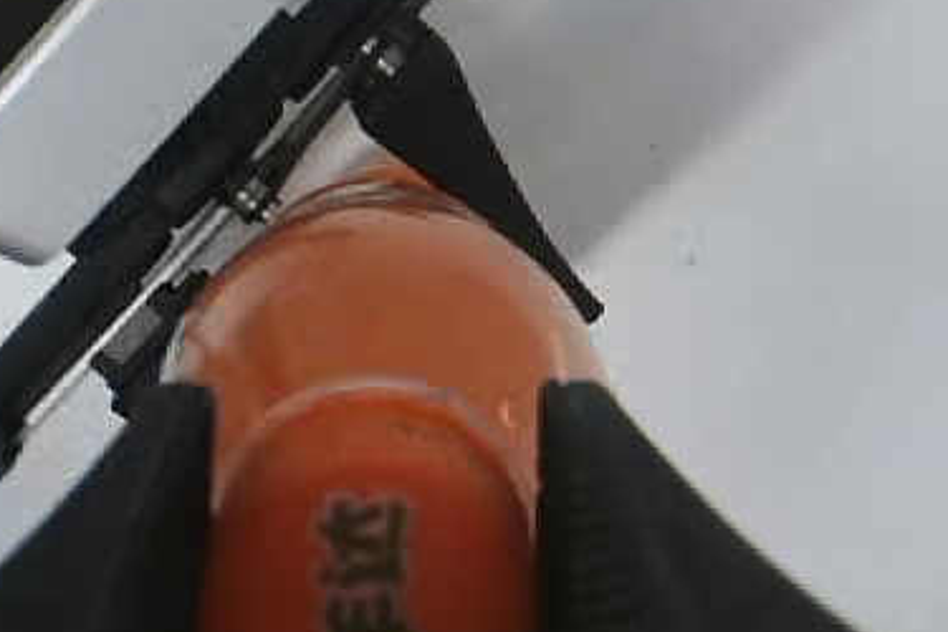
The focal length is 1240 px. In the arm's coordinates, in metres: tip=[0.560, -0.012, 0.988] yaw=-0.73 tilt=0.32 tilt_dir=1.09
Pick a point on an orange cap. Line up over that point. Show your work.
Orange cap: pixel (367, 600)
Where the gripper would land: (380, 481)
Gap right in the image ≈ 0.000 m
Gap up in the image ≈ -0.004 m
Image right, in the arm's axes = (cos(yaw), sin(yaw)) = (cos(-0.73), sin(-0.73)) = (0.745, -0.667)
Image up, in the arm's axes = (-sin(yaw), cos(yaw)) = (0.667, 0.745)
Move = gap right × image right + gap up × image up = 0.000 × (0.745, -0.667) + (-0.004) × (0.667, 0.745) = (-0.003, -0.003) m
Target = tip + move = (0.560, -0.012) + (-0.003, -0.003) = (0.557, -0.015) m
Length of the move = √((-0.003)² + (-0.003)²) = 0.004 m
Lined up before moving (within 0.02 m)? 0.004 < 0.02, so yes
